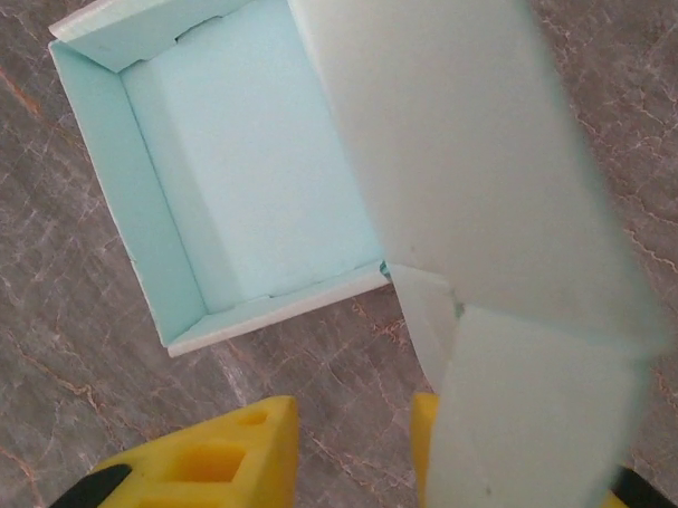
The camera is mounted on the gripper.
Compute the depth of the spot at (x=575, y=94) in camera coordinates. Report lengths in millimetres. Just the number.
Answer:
186
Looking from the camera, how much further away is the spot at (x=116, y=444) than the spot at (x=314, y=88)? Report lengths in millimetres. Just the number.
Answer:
39
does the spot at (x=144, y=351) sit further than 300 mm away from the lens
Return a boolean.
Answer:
false
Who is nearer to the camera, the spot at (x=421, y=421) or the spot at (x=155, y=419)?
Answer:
spot at (x=421, y=421)
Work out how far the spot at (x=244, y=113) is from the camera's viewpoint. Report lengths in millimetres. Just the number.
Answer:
216
